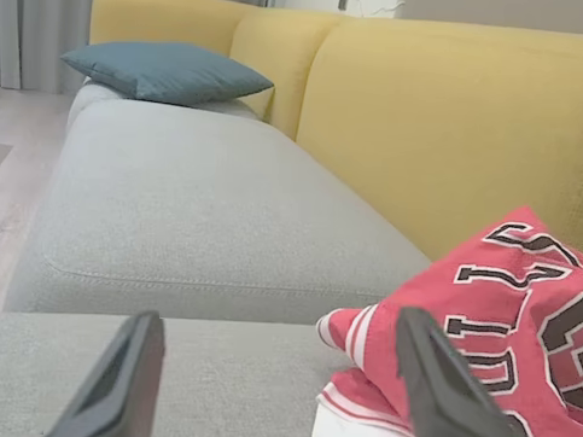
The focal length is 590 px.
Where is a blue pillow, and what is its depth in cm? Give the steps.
Position in the image: (175, 74)
Opposite edges: (79, 71), (260, 75)
Size in pixels = √((260 − 79)² + (75 − 71)²) = 181 px
Real size ≈ 54.2 cm
Depth = focal length × real size ÷ size in pixels = 590 × 54.2 ÷ 181 = 176.7 cm
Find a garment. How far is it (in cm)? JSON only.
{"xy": [513, 295], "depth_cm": 31.9}
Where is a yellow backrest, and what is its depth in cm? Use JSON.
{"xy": [471, 120], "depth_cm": 86.6}
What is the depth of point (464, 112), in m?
0.89
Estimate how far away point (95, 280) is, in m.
0.62
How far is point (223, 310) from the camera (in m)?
0.66
